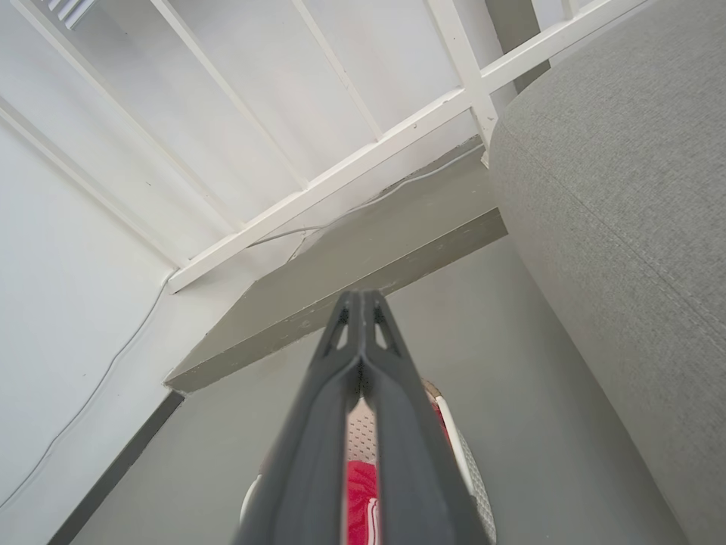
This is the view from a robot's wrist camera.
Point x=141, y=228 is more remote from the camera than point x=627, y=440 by 43.5 cm.
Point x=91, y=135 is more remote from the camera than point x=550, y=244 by 47.1 cm.
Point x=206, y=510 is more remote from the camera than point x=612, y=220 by 44.7 cm.
